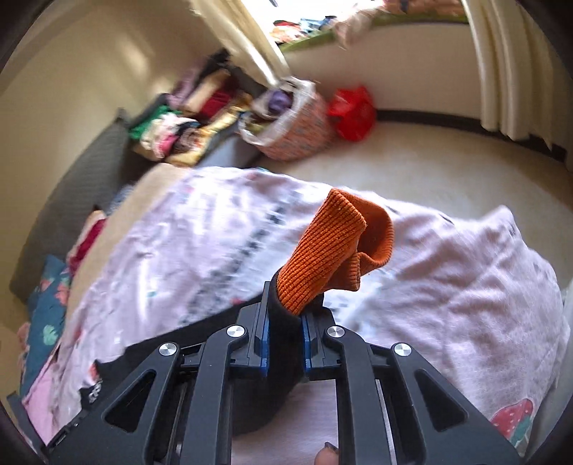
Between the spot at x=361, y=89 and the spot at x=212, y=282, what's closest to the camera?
The spot at x=212, y=282

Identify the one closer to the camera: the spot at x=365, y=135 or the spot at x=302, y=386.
The spot at x=302, y=386

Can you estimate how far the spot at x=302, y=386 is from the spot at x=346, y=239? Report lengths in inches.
5.4 inches

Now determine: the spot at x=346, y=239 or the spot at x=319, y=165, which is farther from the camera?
The spot at x=319, y=165

